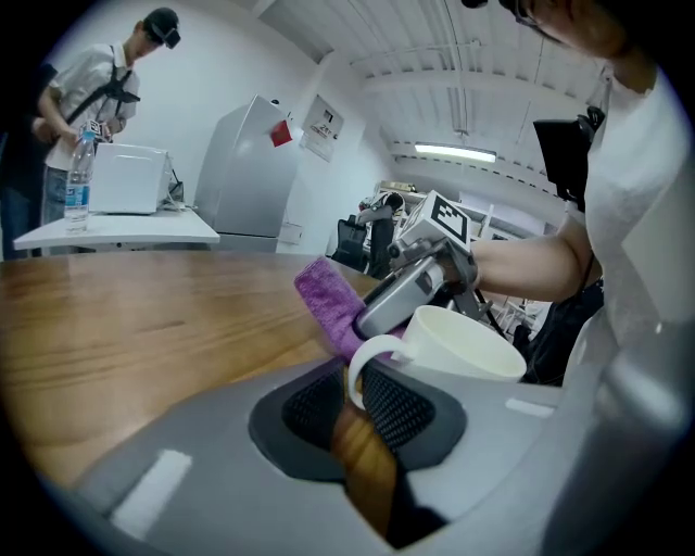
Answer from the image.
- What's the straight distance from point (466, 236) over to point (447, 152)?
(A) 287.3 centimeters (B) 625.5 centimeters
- A
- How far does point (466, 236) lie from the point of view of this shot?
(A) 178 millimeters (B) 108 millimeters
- A
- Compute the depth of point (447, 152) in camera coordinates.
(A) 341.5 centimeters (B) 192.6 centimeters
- B
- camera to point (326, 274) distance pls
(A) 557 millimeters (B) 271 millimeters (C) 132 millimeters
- C
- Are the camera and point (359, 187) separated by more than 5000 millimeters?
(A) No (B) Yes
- A
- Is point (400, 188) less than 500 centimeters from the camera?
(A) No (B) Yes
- B
